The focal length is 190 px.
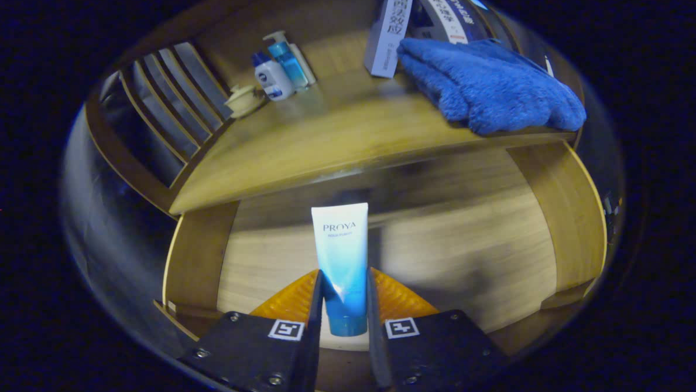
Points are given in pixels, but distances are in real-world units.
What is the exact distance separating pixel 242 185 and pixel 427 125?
0.171 meters

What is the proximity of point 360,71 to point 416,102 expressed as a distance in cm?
23.2

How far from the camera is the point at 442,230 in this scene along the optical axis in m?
0.201

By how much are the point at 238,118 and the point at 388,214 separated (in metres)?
0.393

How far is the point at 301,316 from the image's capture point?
74mm

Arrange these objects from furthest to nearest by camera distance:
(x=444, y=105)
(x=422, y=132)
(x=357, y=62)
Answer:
(x=357, y=62)
(x=422, y=132)
(x=444, y=105)

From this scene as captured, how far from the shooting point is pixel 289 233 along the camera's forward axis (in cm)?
26.4

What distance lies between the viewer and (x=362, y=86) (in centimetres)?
23.6

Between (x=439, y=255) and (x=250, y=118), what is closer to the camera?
(x=439, y=255)

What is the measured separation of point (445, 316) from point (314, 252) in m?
0.195

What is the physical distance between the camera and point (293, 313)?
7.6 centimetres

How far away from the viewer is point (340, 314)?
0.379 feet

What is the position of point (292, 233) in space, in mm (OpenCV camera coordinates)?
(-79, 61, 262)

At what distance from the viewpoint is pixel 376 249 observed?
0.213 m

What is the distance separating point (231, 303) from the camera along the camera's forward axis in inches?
8.18

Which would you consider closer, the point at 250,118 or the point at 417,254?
the point at 417,254

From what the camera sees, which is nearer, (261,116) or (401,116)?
(401,116)

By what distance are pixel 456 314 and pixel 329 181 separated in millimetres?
270

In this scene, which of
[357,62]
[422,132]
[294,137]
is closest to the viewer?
[422,132]

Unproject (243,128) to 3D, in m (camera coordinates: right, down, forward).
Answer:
(-0.181, -0.136, 0.279)

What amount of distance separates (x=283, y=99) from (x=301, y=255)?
0.315 meters

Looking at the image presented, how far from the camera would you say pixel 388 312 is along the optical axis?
0.076 metres

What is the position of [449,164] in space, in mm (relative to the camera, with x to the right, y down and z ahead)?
(151, -55, 253)
